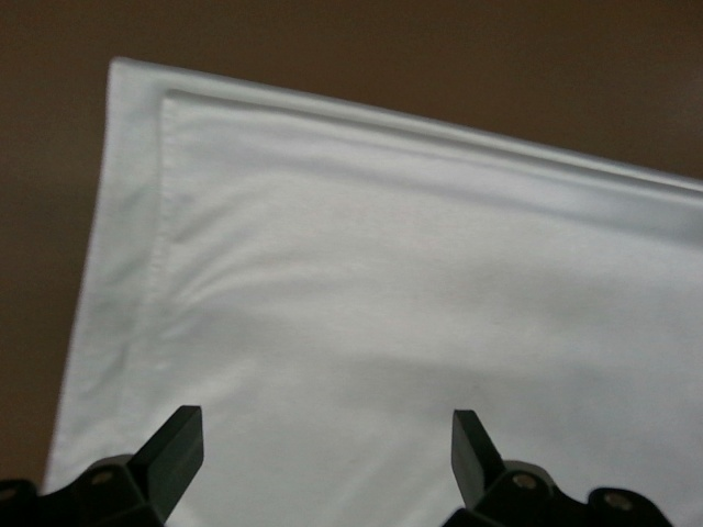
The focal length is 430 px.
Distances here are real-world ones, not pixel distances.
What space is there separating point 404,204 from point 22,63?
277 mm

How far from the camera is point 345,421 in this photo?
30.0 cm

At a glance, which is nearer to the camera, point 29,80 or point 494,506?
point 494,506

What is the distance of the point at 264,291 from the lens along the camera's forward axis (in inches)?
11.58

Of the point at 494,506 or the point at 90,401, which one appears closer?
the point at 494,506

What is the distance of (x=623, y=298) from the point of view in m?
0.296

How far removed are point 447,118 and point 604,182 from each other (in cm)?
11.7

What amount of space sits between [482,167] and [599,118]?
0.287 ft

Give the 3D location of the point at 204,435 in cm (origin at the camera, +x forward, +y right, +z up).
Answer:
(30.1, -10.7, -11.9)

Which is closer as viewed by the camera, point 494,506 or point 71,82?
point 494,506

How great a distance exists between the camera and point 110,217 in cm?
29.2

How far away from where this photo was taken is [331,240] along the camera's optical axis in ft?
0.957

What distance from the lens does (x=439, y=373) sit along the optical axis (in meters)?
0.298

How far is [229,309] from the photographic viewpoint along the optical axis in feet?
0.967

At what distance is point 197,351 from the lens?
11.69 inches

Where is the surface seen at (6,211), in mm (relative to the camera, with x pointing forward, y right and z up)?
(293, -242, 40)

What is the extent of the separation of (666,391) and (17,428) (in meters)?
0.463

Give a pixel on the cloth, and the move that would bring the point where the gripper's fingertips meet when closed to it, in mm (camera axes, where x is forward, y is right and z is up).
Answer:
[417,306], offset (131, 54, 36)
